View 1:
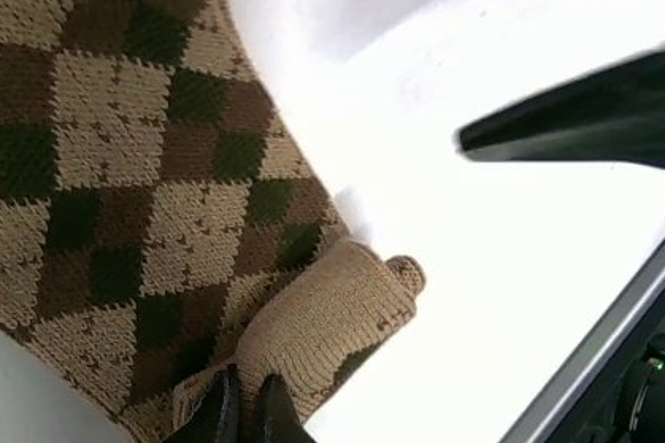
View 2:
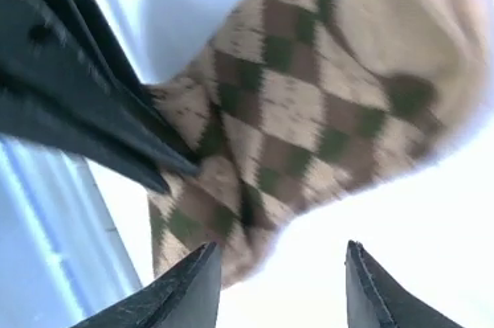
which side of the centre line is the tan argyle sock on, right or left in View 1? left
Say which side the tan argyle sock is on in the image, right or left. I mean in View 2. right
